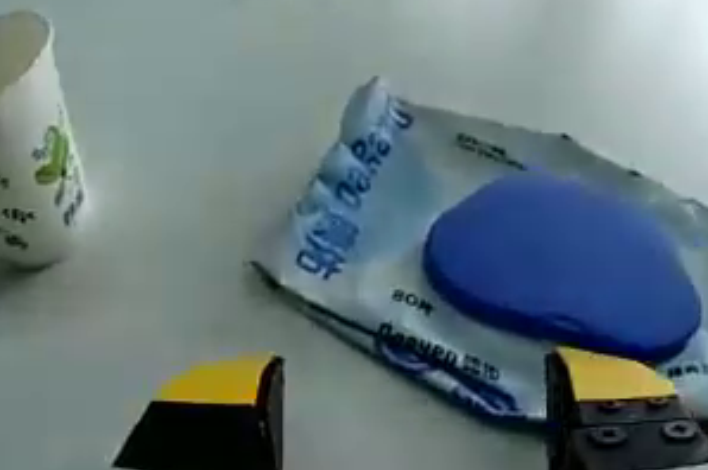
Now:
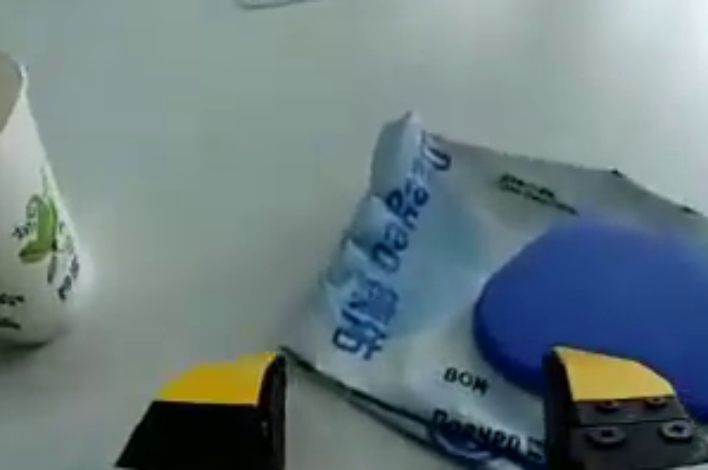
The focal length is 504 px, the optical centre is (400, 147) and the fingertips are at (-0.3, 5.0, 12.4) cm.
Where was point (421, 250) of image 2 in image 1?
[382, 194]
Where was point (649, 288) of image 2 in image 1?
[589, 236]
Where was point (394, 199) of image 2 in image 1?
[358, 147]
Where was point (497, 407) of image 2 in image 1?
[439, 325]
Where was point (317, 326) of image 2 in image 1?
[284, 248]
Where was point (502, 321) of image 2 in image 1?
[450, 257]
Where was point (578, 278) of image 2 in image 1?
[522, 224]
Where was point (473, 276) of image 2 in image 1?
[426, 216]
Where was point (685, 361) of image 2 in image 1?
[620, 307]
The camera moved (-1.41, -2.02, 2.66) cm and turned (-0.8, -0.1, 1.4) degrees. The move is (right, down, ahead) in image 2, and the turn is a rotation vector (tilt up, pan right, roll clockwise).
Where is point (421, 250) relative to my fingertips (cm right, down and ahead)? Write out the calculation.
Match in image 1: (382, 194)
Lens distortion: small
With the camera's turn undone = (382, 194) rotated by (0.8, 0.1, -1.4) degrees = (384, 187)
Parallax in y = 187 - 250 = -63 px
Pixels from centre = 187 - 147 = 40 px
Depth = (focal length * move down - pixels from centre * move ahead) / parallax = (504 * (-2.02) - 40 * 2.66) / (-63) = (-1018.08 - 106.4) / (-63) = -1124.48 / (-63) = 17.8 cm
Right of the camera = (x - centre x) * depth / focal length = (421 - 400) * 17.8 / 504 = 0.7 cm
Down from the camera = (y - centre y) * depth / focal length = (250 - 147) * 17.8 / 504 = 3.6 cm
From the fingertips = (right, down, depth) - fingertips = (0.7, 3.6, 17.8) - (-0.3, 5.0, 12.4) = (1.0, -1.4, 5.4) cm
Would closing now pinch that exact spot? no
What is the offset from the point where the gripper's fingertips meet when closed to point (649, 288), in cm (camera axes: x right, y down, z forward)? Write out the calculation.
Match in image 1: (589, 236)
Lens distortion: too large to triangulate
Depth ~ 16.0 cm
Right of the camera ~ 8.9 cm
Down from the camera ~ 5.1 cm
From the fingertips = (right, down, depth) - fingertips = (8.9, 5.1, 16.0) - (-0.3, 5.0, 12.4) = (9.2, 0.1, 3.6) cm
Would closing now pinch that exact spot? no
